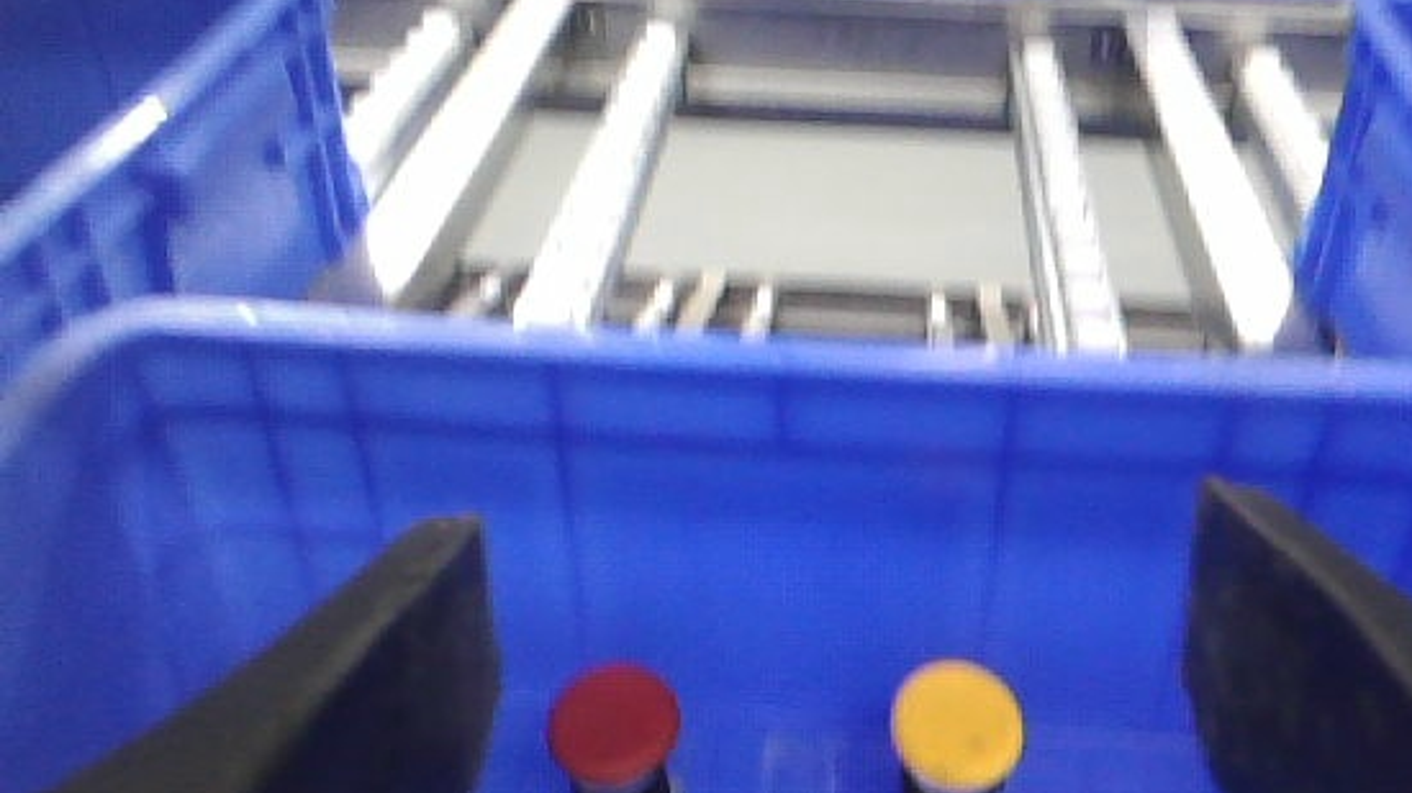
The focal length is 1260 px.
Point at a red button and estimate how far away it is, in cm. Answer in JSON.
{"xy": [612, 724], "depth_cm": 37.4}
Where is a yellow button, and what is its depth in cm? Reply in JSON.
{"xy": [956, 719], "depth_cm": 37.4}
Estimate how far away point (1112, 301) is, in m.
0.704
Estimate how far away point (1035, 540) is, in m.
0.409
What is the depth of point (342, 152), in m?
0.695
